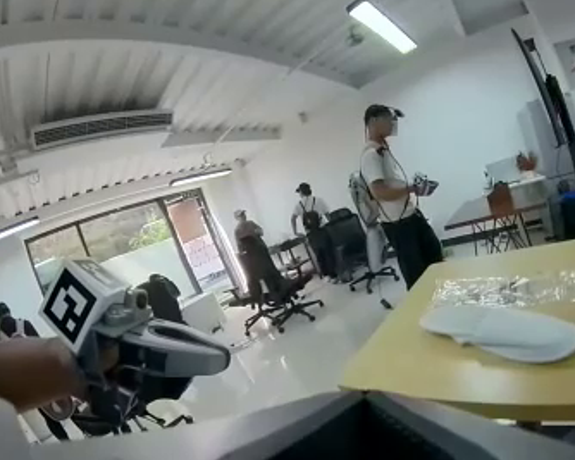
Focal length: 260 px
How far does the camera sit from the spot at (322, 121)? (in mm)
Roughly 4358 mm.

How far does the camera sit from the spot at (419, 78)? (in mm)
Roughly 3067 mm.

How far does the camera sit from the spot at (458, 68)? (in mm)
Roughly 2651 mm.

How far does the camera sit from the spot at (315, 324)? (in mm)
Roughly 2724 mm.

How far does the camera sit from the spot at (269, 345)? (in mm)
Roughly 2741 mm.

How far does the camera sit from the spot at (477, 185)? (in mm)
Roughly 2767 mm.

